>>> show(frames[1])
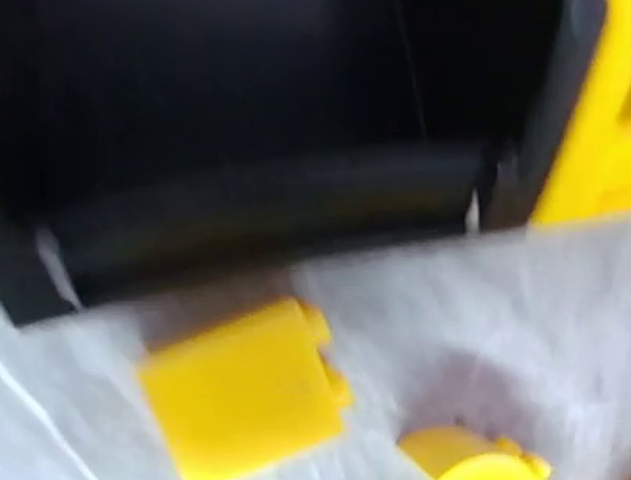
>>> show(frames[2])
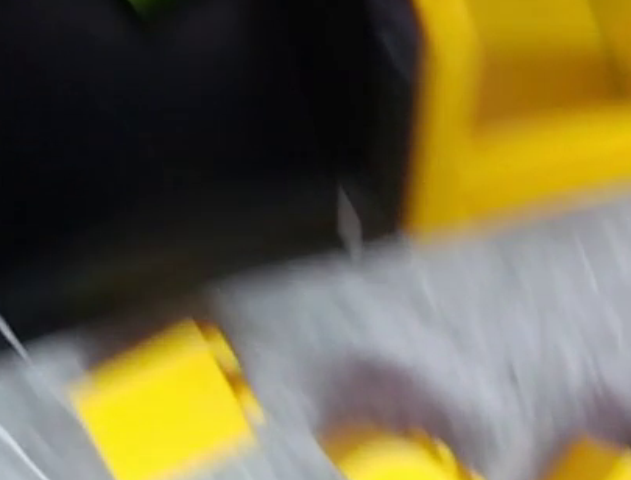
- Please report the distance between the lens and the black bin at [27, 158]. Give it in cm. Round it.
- 18 centimetres
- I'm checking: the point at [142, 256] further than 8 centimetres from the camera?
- yes
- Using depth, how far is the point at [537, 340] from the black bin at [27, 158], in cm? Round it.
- 18 centimetres
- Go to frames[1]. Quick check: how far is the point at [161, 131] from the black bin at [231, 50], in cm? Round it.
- 3 centimetres
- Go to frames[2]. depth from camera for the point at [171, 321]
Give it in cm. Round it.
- 19 centimetres
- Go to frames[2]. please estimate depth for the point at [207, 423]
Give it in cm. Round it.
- 16 centimetres
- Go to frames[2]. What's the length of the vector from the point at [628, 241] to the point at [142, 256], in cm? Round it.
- 17 centimetres
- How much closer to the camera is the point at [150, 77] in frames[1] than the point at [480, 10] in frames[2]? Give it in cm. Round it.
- 5 centimetres
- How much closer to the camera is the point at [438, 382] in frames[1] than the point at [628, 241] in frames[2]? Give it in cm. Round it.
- 5 centimetres
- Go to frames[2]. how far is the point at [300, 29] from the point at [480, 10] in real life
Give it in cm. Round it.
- 7 centimetres
